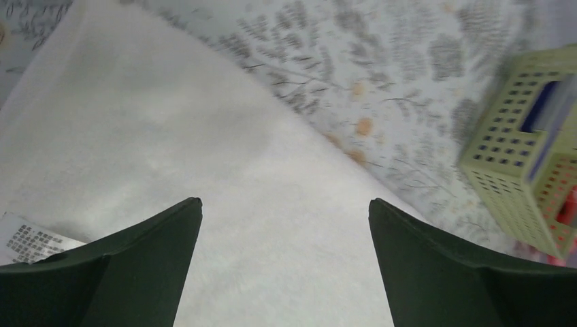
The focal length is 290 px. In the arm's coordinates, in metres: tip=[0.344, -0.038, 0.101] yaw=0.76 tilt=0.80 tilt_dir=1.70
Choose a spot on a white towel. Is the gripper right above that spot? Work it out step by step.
White towel: pixel (143, 127)
Spot straight below the gripper: (224, 166)
Gap right in the image ≈ -0.053 m
Gap up in the image ≈ 0.033 m
Image right, in the arm's axes = (cos(yaw), sin(yaw)) = (cos(0.76), sin(0.76)) = (0.725, 0.689)
Image up, in the arm's axes = (-sin(yaw), cos(yaw)) = (-0.689, 0.725)
Move = gap right · image right + gap up · image up = -0.053 · (0.725, 0.689) + 0.033 · (-0.689, 0.725) = (-0.061, -0.013) m
Goal = tip + move = (0.344, -0.038) + (-0.061, -0.013) = (0.283, -0.051) m
Distance to move = √((-0.061)² + (-0.013)²) = 0.062 m
Lined up (within 0.02 m)? 0.062 ≥ 0.02, so no
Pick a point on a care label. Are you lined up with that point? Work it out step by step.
Care label: pixel (30, 243)
Spot straight below the gripper: (224, 166)
Gap right in the image ≈ -0.121 m
Gap up in the image ≈ -0.031 m
Image right, in the arm's axes = (cos(yaw), sin(yaw)) = (cos(0.76), sin(0.76)) = (0.725, 0.689)
Image up, in the arm's axes = (-sin(yaw), cos(yaw)) = (-0.689, 0.725)
Move = gap right · image right + gap up · image up = -0.121 · (0.725, 0.689) + (-0.031) · (-0.689, 0.725) = (-0.066, -0.106) m
Goal = tip + move = (0.344, -0.038) + (-0.066, -0.106) = (0.278, -0.144) m
Distance to move = √((-0.066)² + (-0.106)²) = 0.125 m
Lined up (within 0.02 m)? 0.125 ≥ 0.02, so no
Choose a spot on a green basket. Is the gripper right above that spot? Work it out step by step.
Green basket: pixel (523, 200)
Spot straight below the gripper: (224, 166)
Gap right in the image ≈ 0.363 m
Gap up in the image ≈ -0.076 m
Image right, in the arm's axes = (cos(yaw), sin(yaw)) = (cos(0.76), sin(0.76)) = (0.725, 0.689)
Image up, in the arm's axes = (-sin(yaw), cos(yaw)) = (-0.689, 0.725)
Move = gap right · image right + gap up · image up = 0.363 · (0.725, 0.689) + (-0.076) · (-0.689, 0.725) = (0.316, 0.195) m
Goal = tip + move = (0.344, -0.038) + (0.316, 0.195) = (0.660, 0.157) m
Distance to move = √(0.316² + 0.195²) = 0.371 m
Lined up (within 0.02 m)? 0.371 ≥ 0.02, so no
